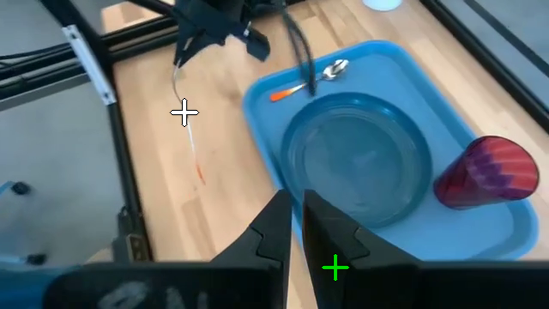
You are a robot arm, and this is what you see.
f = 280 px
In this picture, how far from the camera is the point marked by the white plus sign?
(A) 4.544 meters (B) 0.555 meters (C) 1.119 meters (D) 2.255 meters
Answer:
B
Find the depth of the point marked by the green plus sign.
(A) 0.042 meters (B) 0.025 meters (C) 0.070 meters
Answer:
C
